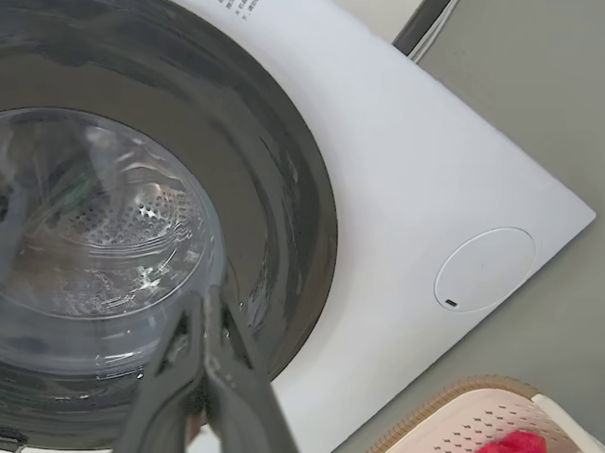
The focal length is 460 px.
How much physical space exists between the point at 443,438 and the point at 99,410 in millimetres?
328

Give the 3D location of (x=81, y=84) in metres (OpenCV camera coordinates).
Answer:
(-0.145, -0.095, 0.276)

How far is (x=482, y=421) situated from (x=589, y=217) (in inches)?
8.72

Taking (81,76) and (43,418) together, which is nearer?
(81,76)

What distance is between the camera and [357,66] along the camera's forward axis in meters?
0.335

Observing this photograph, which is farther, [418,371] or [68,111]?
[418,371]

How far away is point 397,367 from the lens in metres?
0.529

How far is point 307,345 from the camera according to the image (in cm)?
47.2

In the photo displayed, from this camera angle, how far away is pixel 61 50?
0.847ft

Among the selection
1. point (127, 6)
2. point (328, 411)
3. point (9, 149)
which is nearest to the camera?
point (127, 6)

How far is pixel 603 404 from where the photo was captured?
443 mm

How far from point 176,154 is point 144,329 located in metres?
0.217

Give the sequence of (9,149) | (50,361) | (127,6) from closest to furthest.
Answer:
(127,6), (9,149), (50,361)

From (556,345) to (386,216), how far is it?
0.739 feet

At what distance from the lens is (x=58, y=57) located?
0.261 meters

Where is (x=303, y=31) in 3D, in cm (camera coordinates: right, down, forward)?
(0.1, -13.1, 31.1)

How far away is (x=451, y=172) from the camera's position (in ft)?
1.333

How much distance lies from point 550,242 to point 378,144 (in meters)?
0.221

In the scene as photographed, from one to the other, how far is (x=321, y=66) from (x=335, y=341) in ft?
0.915

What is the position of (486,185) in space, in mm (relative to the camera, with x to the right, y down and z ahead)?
(153, -34, 424)

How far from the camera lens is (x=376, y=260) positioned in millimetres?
436

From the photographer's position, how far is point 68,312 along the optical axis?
42.4cm

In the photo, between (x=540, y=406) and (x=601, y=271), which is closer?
(x=540, y=406)
